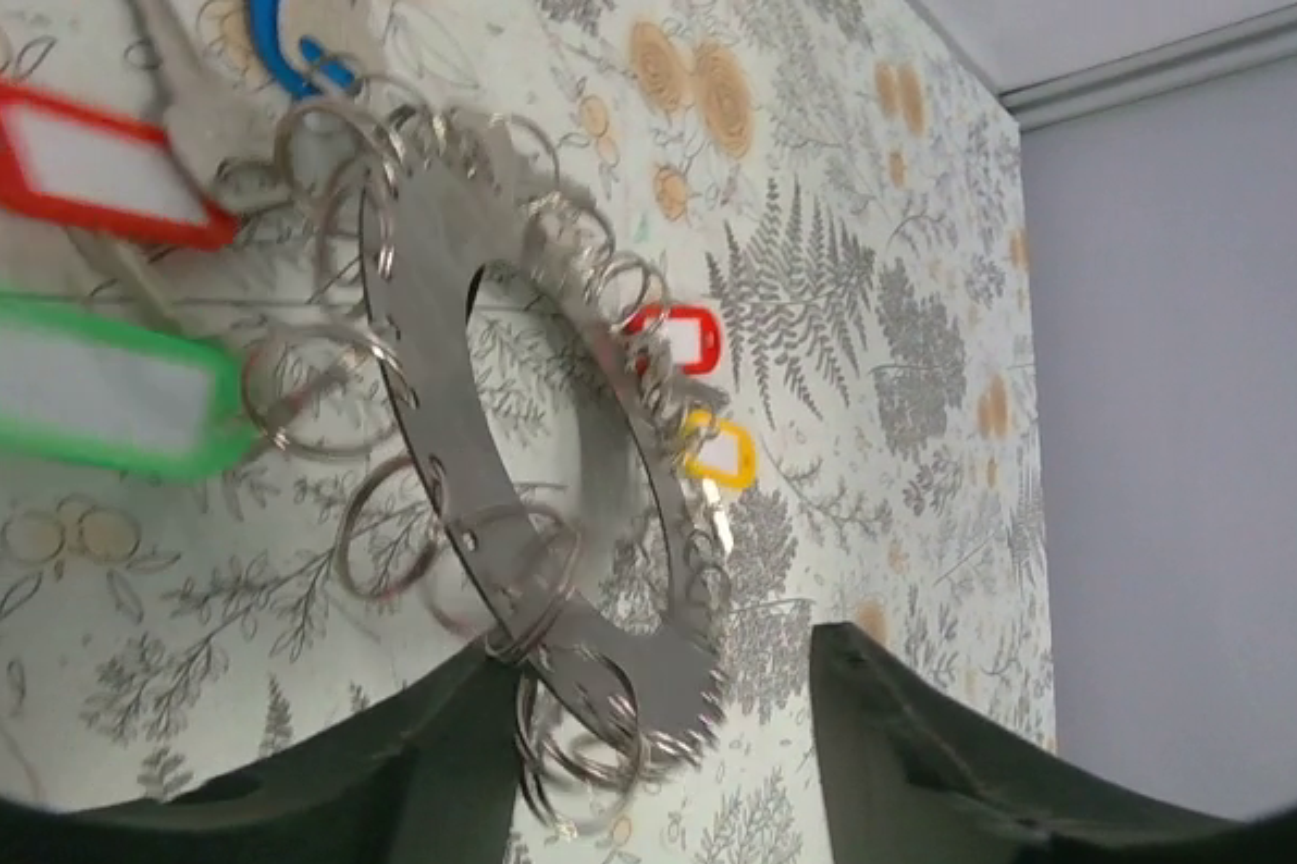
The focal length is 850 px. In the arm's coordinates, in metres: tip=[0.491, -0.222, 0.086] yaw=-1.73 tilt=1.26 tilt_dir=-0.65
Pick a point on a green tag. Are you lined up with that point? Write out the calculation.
Green tag: pixel (88, 390)
Going straight down, the gripper lands at: (410, 638)
Error right in the image ≈ -0.067 m
Error up in the image ≈ 0.041 m
Image right, in the arm's axes = (cos(yaw), sin(yaw)) = (cos(-1.73), sin(-1.73)) = (-0.159, -0.987)
Image up, in the arm's axes = (-sin(yaw), cos(yaw)) = (0.987, -0.159)
Move = error right * image right + error up * image up = -0.067 * (-0.159, -0.987) + 0.041 * (0.987, -0.159) = (0.051, 0.060) m
Goal = tip + move = (0.491, -0.222) + (0.051, 0.060) = (0.542, -0.162) m
Distance to move = sqrt(0.051^2 + 0.060^2) = 0.079 m
Lined up (within 0.02 m)? 0.079 >= 0.02, so no
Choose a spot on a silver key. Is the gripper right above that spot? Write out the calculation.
Silver key: pixel (218, 131)
Going straight down, the gripper lands at: (410, 638)
Error right in the image ≈ -0.052 m
Error up in the image ≈ 0.094 m
Image right, in the arm's axes = (cos(yaw), sin(yaw)) = (cos(-1.73), sin(-1.73)) = (-0.159, -0.987)
Image up, in the arm's axes = (-sin(yaw), cos(yaw)) = (0.987, -0.159)
Move = error right * image right + error up * image up = -0.052 * (-0.159, -0.987) + 0.094 * (0.987, -0.159) = (0.101, 0.036) m
Goal = tip + move = (0.491, -0.222) + (0.101, 0.036) = (0.592, -0.186) m
Distance to move = sqrt(0.101^2 + 0.036^2) = 0.107 m
Lined up (within 0.02 m)? 0.107 >= 0.02, so no
